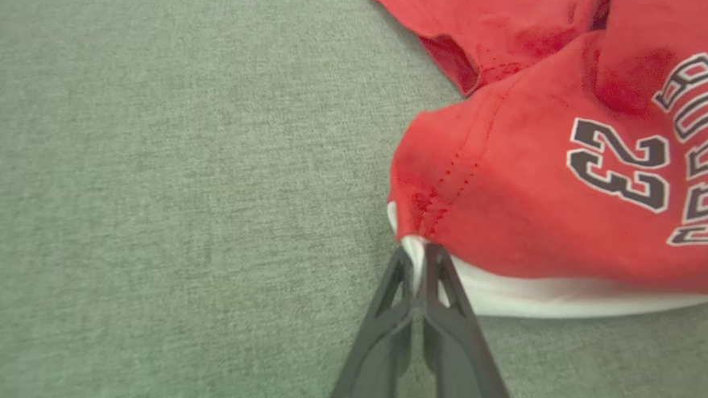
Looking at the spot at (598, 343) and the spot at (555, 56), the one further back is the spot at (555, 56).
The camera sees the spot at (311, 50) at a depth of 18.4 centimetres.
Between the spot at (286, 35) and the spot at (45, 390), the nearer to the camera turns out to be the spot at (45, 390).
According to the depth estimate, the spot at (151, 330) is 11.0 centimetres from the camera.
